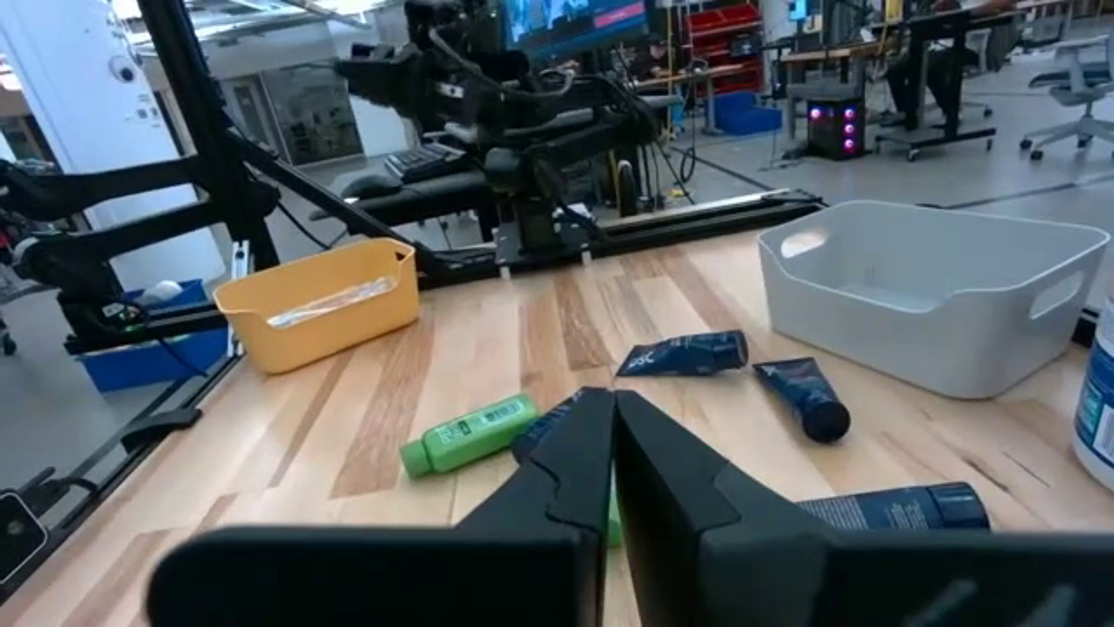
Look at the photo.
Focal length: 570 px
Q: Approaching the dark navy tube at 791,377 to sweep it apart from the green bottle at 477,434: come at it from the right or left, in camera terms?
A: Left.
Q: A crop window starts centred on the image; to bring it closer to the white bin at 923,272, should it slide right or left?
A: Right.
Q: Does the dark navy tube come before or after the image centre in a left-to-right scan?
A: After.
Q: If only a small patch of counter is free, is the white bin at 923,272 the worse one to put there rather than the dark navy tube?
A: Yes.
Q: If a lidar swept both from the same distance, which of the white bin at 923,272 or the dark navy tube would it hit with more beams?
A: The white bin.
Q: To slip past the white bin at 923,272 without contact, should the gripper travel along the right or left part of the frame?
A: Left.
